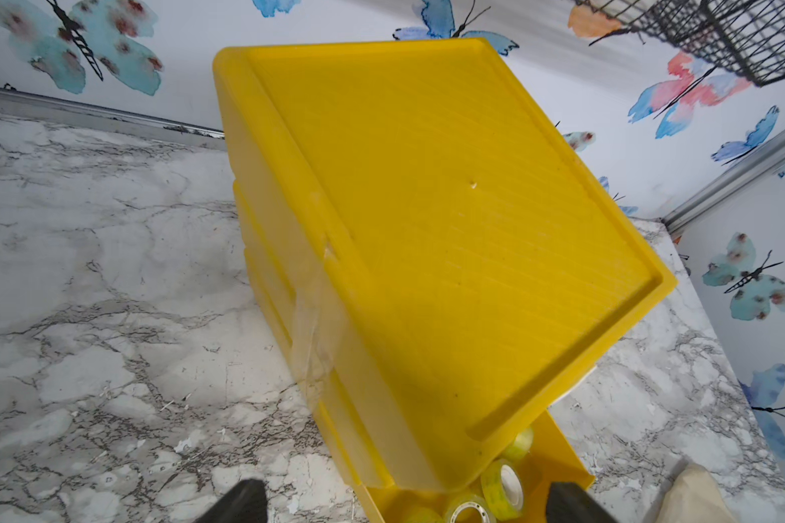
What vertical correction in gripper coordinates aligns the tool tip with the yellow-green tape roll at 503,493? 7.3 inches down
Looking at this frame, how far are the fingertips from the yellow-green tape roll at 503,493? ~9.7 inches
